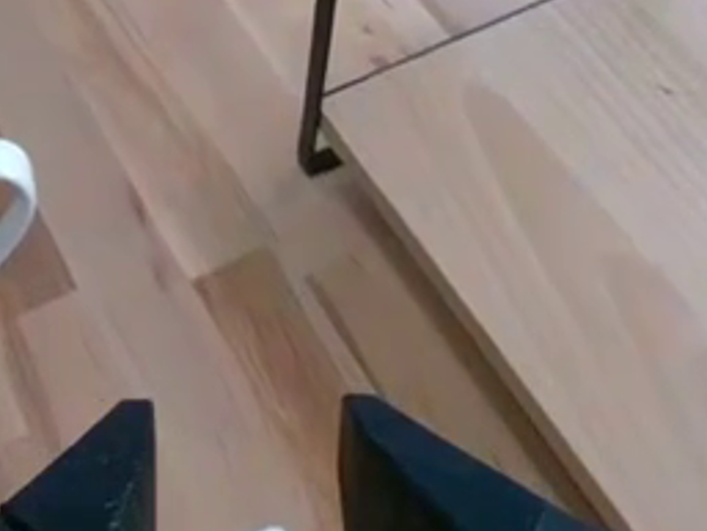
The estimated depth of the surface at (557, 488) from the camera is 361mm.
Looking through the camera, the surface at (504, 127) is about 384mm away.
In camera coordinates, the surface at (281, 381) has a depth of 365mm.
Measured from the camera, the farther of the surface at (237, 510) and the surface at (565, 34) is the surface at (565, 34).
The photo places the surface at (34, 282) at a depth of 370mm.
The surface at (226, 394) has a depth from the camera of 358mm.
